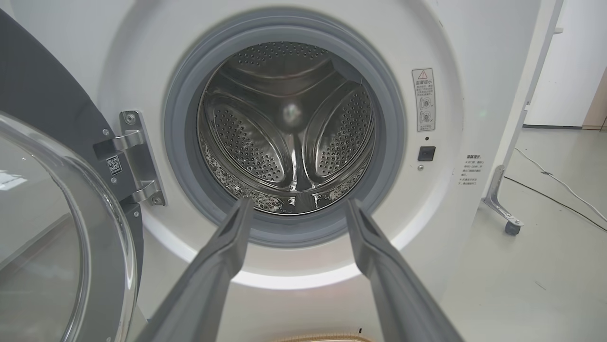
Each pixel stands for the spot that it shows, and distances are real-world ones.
distance between point (94, 36) and point (78, 29) - 1.8cm
the silver metal hinge at (138, 162) range from camera - 30.4cm
depth to point (301, 236) - 40.5cm
point (193, 206) distance from lens - 35.1cm
point (222, 43) depth estimate - 28.3cm
point (50, 86) camera depth - 18.3cm
depth reading for point (527, 189) - 110.7cm
point (94, 36) distance from lens - 23.7cm
